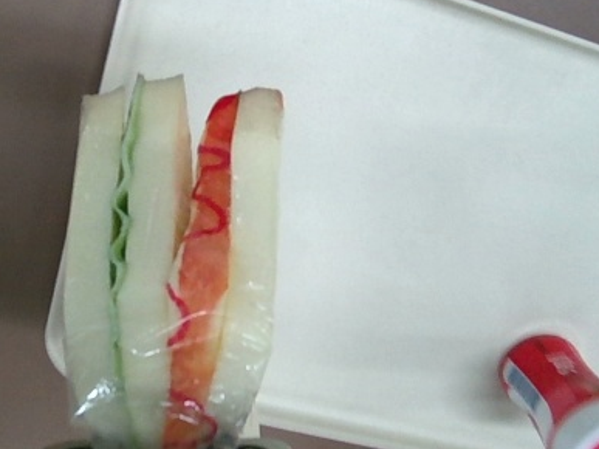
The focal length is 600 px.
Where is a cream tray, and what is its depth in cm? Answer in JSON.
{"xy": [417, 163], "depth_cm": 33.2}
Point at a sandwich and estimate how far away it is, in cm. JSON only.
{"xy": [171, 273], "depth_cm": 11.8}
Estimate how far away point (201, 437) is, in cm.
11.4
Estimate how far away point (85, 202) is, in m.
0.128
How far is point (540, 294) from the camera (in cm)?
36.2
